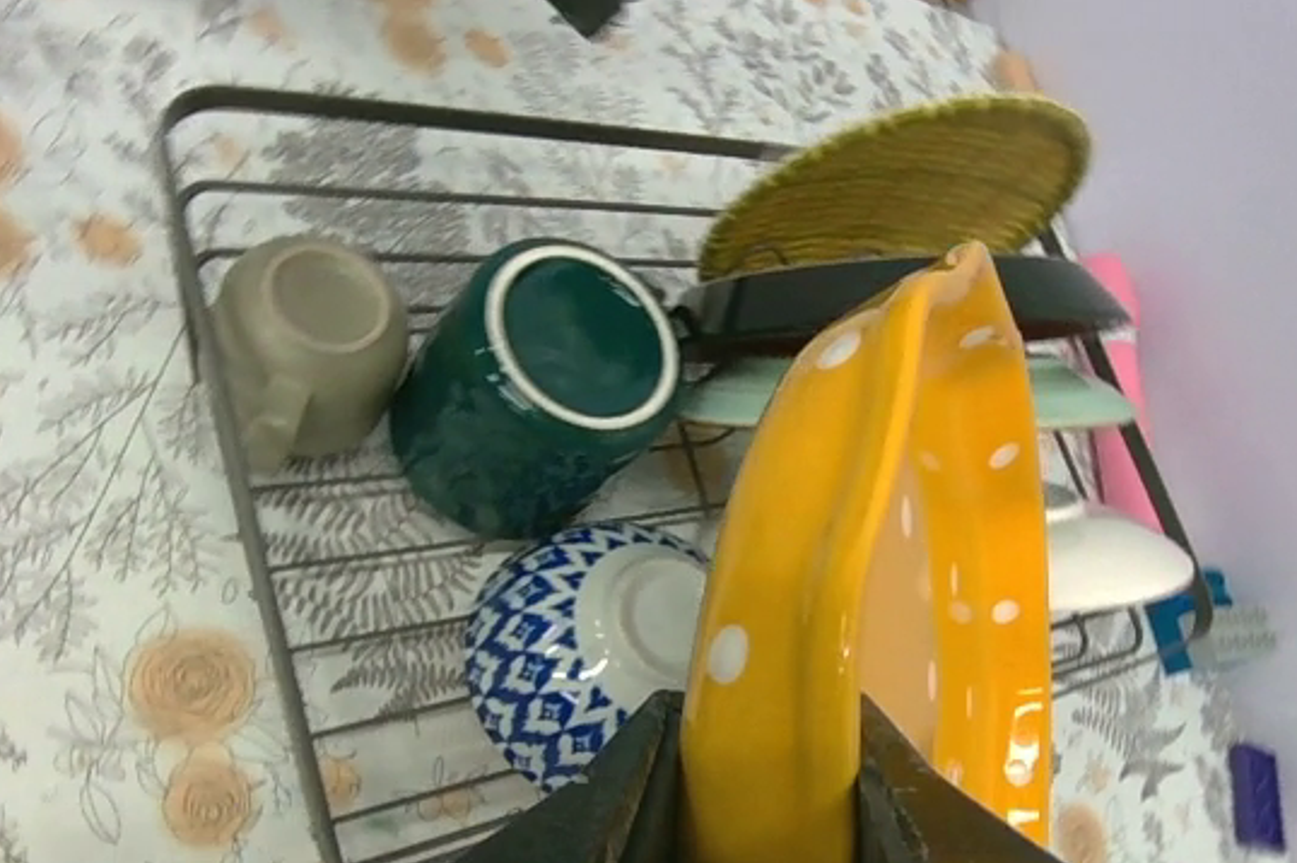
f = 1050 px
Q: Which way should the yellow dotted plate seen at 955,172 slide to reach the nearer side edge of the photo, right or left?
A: right
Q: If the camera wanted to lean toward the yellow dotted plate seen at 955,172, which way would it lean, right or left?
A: right
